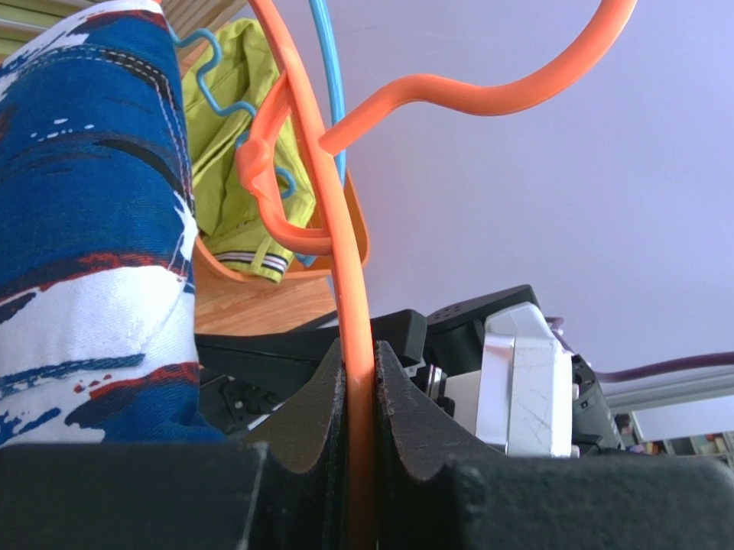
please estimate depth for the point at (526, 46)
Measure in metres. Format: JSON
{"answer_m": 0.812}

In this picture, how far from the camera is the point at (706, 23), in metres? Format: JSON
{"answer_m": 0.695}

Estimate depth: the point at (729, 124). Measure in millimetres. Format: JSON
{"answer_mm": 701}

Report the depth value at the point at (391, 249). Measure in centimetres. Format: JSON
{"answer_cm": 99.3}

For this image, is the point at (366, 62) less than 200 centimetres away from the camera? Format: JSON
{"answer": true}

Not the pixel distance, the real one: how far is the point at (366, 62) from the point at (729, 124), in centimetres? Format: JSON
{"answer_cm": 60.5}

